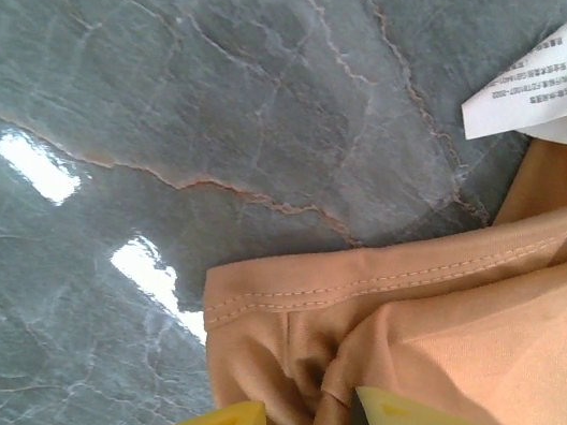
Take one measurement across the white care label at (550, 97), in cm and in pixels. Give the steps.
True size ≈ 2.4 cm
Endpoints: (548, 138), (554, 32)
Size in pixels = √((554 − 548)² + (138 − 32)²) = 106 px
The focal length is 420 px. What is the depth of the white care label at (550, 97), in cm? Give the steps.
Depth = focal length × true size / size in pixels = 420 × 2.4 / 106 = 9.5 cm
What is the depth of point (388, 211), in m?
0.109
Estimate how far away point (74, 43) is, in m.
0.084
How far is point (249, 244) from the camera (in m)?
0.107
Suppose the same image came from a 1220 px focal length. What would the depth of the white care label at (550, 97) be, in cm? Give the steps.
Depth = focal length × true size / size in pixels = 1220 × 2.4 / 106 = 27.6 cm
